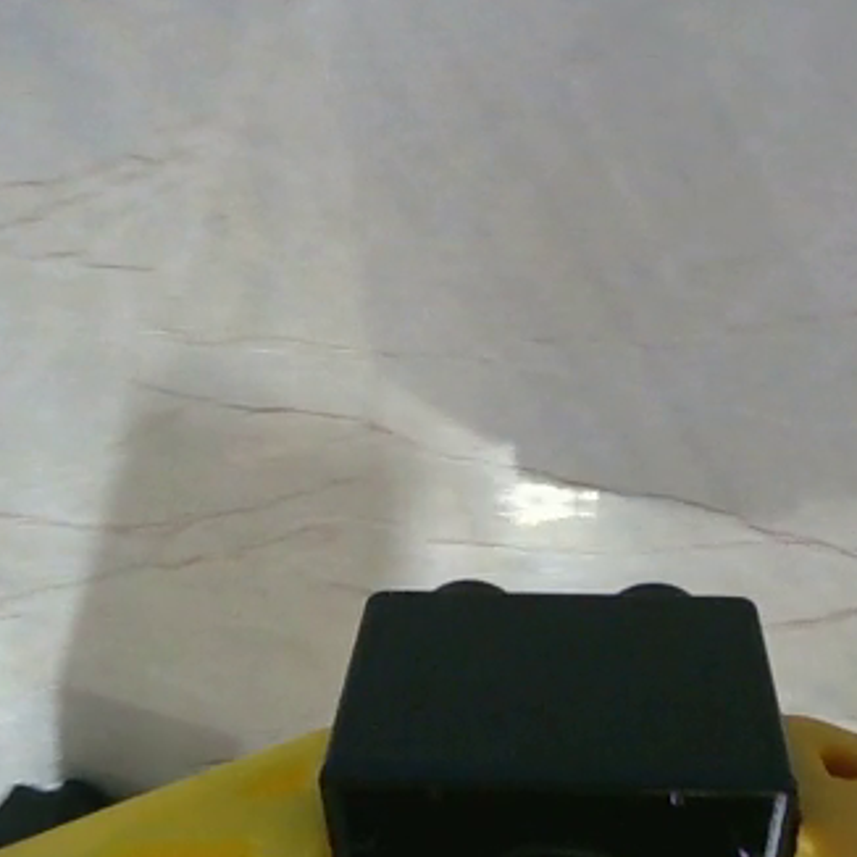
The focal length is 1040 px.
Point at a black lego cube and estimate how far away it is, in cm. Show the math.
Position in the image: (561, 787)
Opposite edges: (324, 800), (795, 800)
Span in the image = 795 - 324 = 471 px
True span ≈ 3.2 cm
Depth = focal length * true span / span in the image = 1040 * 3.2 / 471 = 7.1 cm
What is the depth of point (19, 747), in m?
0.15
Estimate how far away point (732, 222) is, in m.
0.10
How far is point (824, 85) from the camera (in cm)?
9.3
